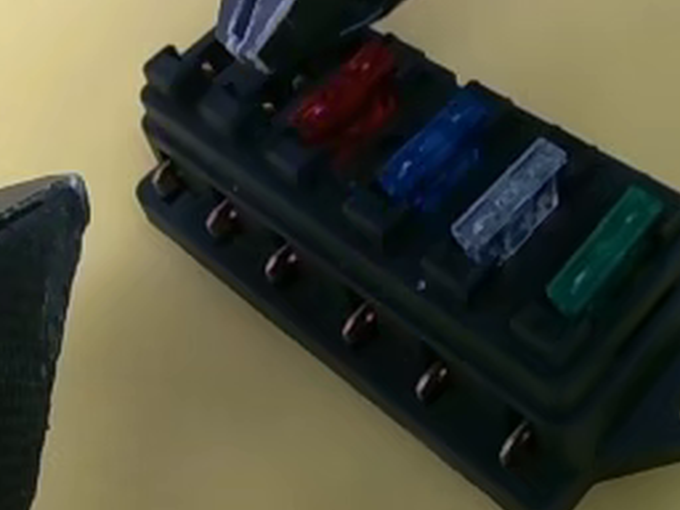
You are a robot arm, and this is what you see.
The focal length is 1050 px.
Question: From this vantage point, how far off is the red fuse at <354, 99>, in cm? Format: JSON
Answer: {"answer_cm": 15.5}

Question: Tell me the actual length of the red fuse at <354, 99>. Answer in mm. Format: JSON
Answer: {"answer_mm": 18}

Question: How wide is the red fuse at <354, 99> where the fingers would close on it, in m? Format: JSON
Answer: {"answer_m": 0.011}

